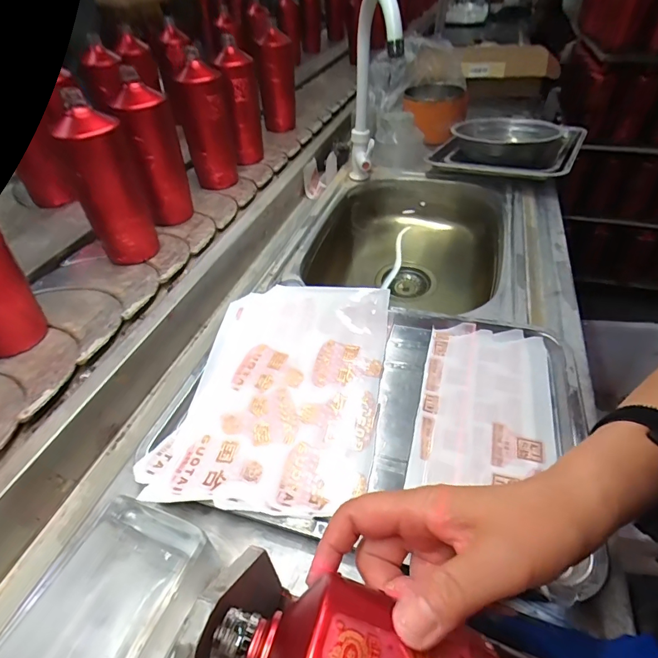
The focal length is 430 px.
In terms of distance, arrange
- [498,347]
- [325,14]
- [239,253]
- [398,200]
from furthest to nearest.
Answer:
[325,14] → [398,200] → [239,253] → [498,347]

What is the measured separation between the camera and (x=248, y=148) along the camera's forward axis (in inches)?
33.61

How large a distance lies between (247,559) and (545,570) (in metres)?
0.151

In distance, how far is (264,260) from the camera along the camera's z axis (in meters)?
0.732

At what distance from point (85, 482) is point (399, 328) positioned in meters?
0.376

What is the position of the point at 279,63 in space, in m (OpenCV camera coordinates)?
(-0.107, -0.573, 0.918)

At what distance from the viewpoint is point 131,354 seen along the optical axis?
0.460 meters

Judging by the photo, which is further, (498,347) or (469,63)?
(469,63)

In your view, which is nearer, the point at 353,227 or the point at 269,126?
the point at 353,227

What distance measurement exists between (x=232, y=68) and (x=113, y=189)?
1.191ft

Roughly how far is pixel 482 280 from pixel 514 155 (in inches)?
9.61

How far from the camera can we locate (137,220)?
59.3 centimetres

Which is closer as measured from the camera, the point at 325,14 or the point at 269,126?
the point at 269,126

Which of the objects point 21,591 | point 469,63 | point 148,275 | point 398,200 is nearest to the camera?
point 21,591

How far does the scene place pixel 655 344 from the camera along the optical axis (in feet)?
3.823

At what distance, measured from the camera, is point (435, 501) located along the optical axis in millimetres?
221

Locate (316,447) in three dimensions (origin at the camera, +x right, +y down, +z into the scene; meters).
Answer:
(-0.012, 0.112, 0.400)

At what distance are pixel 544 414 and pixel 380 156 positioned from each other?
658 millimetres

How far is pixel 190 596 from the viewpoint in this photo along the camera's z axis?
0.289 m

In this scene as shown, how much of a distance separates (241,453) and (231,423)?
4.0cm

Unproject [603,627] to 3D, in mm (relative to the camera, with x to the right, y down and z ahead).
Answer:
(182, 197, 281)

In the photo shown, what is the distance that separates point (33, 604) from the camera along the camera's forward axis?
0.279 m

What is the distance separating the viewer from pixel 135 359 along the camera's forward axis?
466 mm
